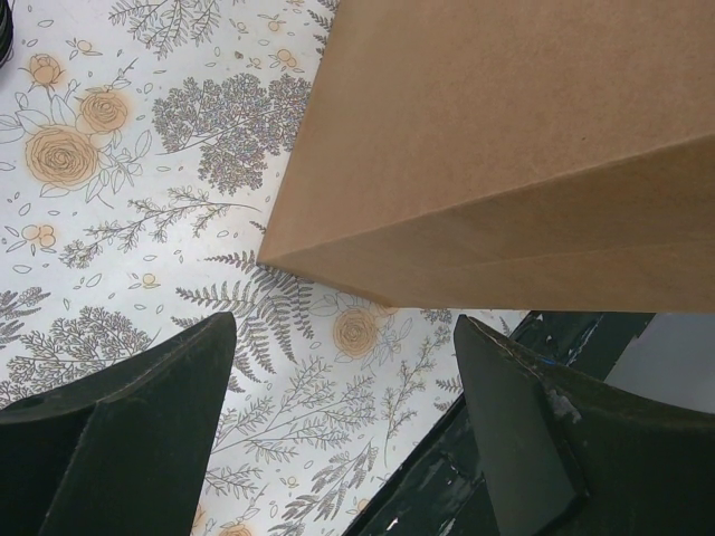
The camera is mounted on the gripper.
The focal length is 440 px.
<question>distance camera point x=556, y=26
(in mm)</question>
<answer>~124 mm</answer>
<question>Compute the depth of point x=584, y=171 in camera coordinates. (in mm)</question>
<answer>~104 mm</answer>
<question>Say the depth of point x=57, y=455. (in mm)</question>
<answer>~60 mm</answer>
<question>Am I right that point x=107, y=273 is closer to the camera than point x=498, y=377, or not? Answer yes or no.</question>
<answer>No</answer>
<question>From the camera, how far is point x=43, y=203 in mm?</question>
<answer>~269 mm</answer>
